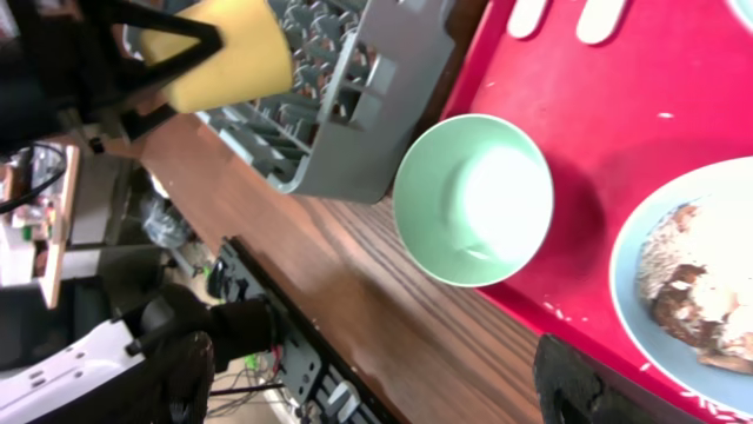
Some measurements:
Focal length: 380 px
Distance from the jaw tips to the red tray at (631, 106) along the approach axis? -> 176 millimetres
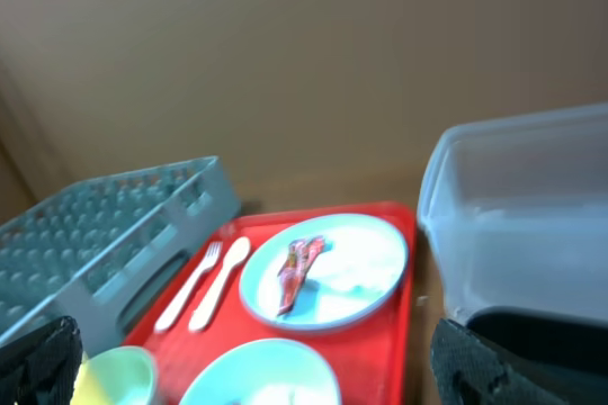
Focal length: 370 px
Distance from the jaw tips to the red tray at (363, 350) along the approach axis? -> 156 millimetres
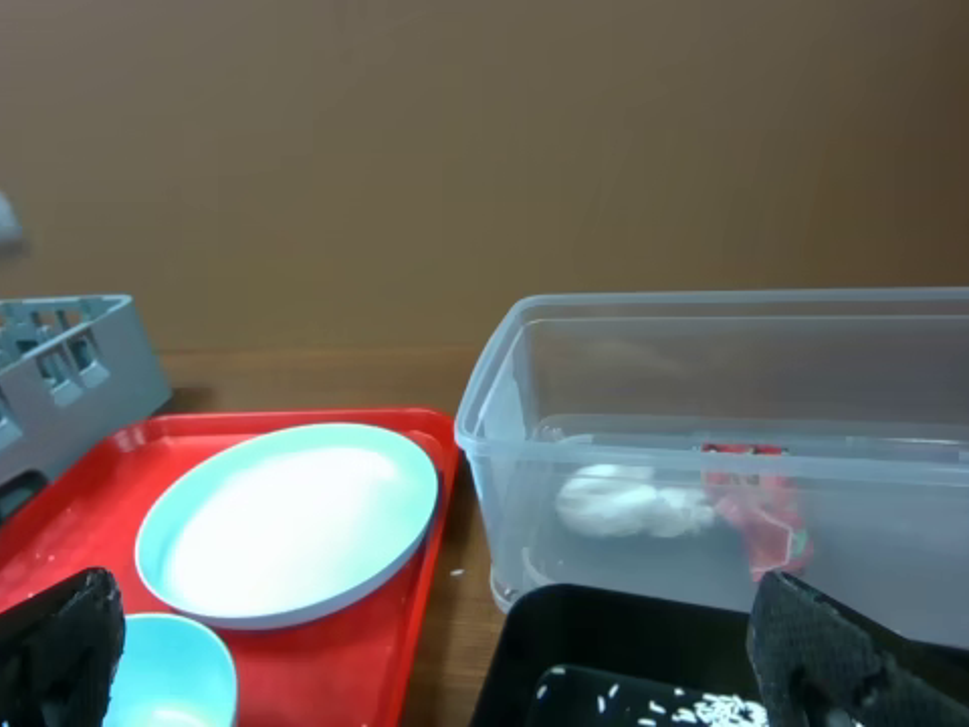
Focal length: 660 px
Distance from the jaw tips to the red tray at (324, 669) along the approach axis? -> 149 millimetres
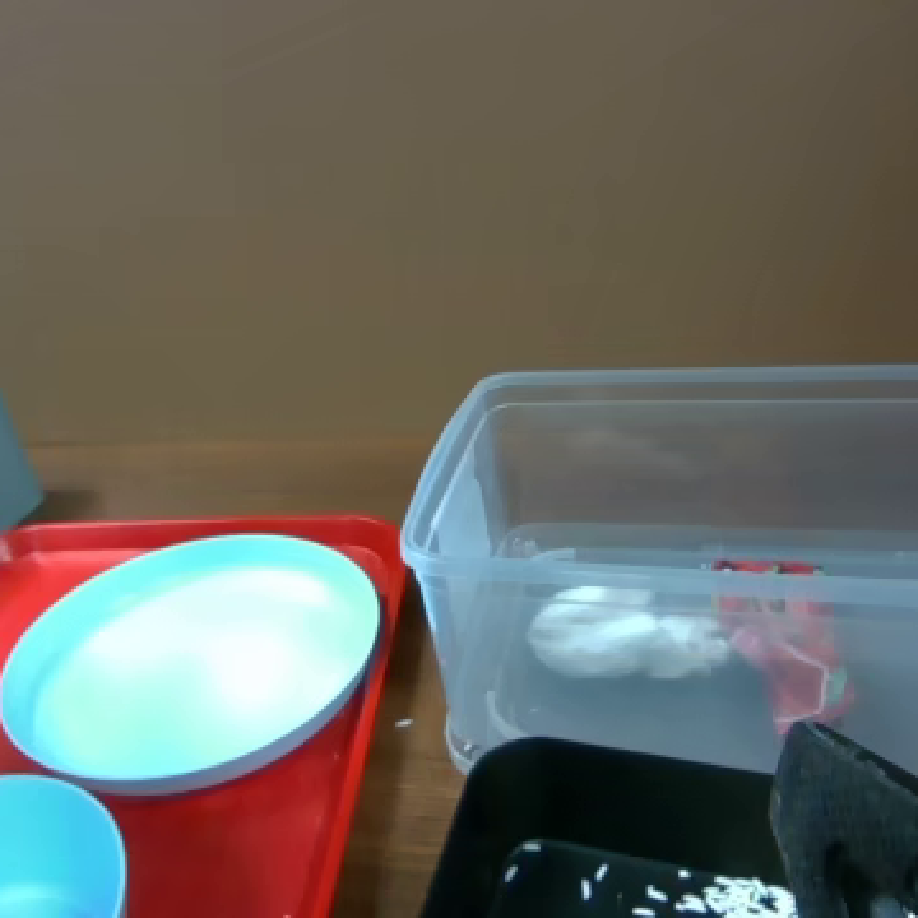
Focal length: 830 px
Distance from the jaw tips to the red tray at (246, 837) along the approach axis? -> 152 millimetres
